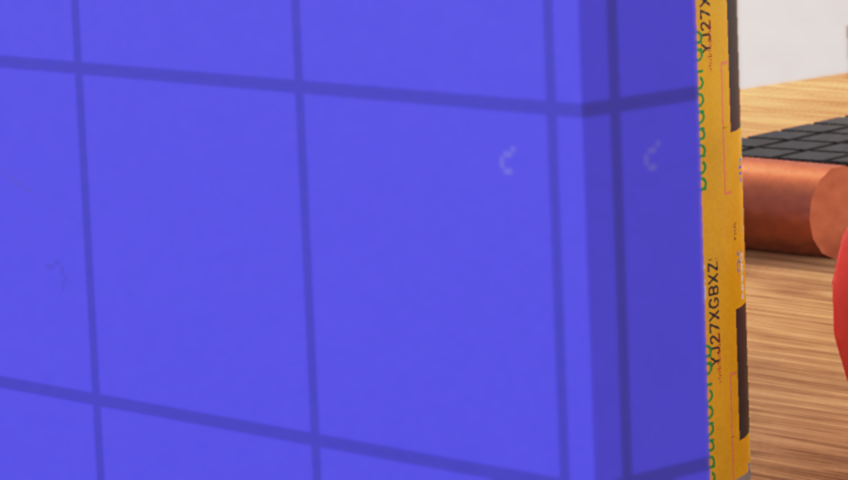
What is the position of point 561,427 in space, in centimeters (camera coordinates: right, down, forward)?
(1.7, 2.3, 47.7)

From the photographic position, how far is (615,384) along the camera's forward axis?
47.5cm

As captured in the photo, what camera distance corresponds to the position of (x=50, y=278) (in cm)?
55.0

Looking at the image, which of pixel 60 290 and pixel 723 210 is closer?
pixel 60 290

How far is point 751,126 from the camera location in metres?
1.436

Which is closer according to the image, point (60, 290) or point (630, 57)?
point (630, 57)

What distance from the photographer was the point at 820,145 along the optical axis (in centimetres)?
124.8

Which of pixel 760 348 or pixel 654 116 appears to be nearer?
pixel 654 116

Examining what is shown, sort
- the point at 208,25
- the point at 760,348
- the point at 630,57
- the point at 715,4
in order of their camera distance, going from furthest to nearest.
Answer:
the point at 760,348
the point at 715,4
the point at 208,25
the point at 630,57

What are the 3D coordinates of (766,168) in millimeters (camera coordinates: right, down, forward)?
(99, -21, 1141)

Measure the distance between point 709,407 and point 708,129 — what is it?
54 mm

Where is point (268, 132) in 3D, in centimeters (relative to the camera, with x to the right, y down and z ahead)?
(-2.0, -1.4, 51.1)

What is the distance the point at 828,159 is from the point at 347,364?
725 mm

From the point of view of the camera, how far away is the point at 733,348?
77.2 cm

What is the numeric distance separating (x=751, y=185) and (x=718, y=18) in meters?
0.381

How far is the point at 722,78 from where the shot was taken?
2.504 ft

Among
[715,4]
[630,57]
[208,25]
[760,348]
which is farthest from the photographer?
[760,348]

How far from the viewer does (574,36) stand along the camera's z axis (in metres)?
0.467

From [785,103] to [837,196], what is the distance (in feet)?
1.227

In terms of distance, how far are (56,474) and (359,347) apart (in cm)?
7.0

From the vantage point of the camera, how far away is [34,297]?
0.553 metres

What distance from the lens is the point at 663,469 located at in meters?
0.482

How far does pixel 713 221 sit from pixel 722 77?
28 millimetres
